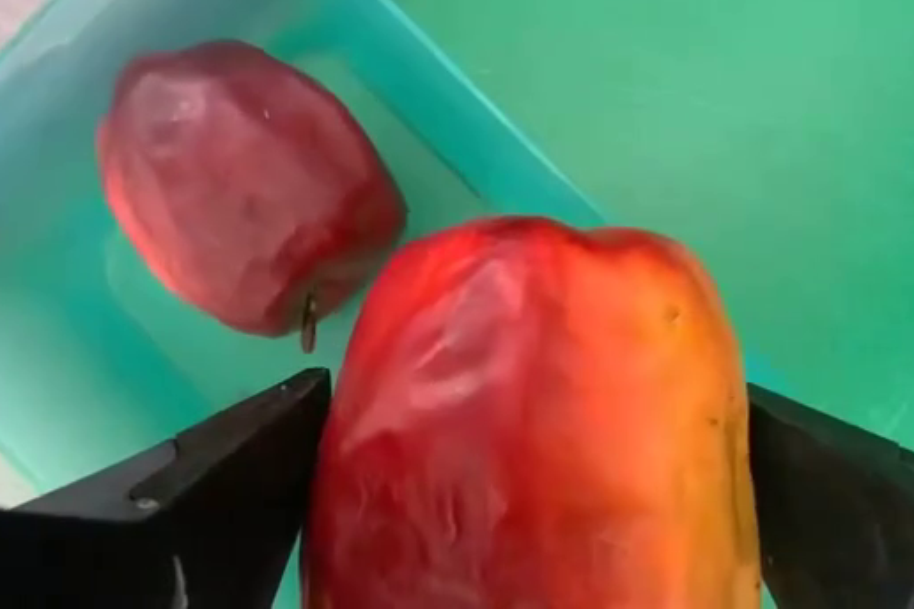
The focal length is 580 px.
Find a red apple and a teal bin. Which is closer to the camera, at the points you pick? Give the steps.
Red apple: pixel (535, 434), depth ≈ 7.1 cm
Teal bin: pixel (2, 326), depth ≈ 18.4 cm
Compare the depths: 7.1 < 18.4
Answer: red apple
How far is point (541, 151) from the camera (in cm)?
18.2
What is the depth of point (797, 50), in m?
0.176
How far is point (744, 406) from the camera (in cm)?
8.4
